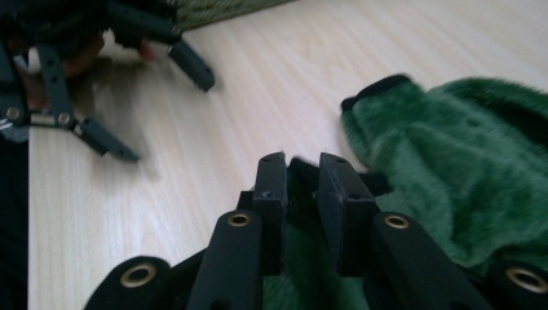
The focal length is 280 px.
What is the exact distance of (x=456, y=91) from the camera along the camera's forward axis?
0.673 feet

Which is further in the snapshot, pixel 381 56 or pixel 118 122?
pixel 381 56

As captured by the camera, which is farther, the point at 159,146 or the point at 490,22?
the point at 490,22

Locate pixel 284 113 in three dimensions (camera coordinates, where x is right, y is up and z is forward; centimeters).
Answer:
(0.9, 3.3, 22.2)

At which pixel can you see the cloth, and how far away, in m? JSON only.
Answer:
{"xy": [453, 168], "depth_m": 0.146}

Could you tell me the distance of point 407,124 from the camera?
16.5 centimetres

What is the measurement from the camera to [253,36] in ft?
0.899

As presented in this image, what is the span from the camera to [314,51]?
10.16 inches

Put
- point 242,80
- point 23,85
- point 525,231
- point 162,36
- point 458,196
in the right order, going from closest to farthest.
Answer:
point 525,231 → point 458,196 → point 23,85 → point 162,36 → point 242,80

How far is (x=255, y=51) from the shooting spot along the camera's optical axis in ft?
0.861

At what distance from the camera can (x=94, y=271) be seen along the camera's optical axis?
6.51 inches

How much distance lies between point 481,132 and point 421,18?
17.5 centimetres

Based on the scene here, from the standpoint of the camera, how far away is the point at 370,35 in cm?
26.7

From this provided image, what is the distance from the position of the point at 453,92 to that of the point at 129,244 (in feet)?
0.808

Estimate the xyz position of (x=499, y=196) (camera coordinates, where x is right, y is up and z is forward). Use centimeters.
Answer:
(11.0, -2.1, 13.5)

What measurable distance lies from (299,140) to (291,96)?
0.144ft

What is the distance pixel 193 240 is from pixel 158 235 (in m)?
0.023

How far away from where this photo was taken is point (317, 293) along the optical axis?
12.5cm
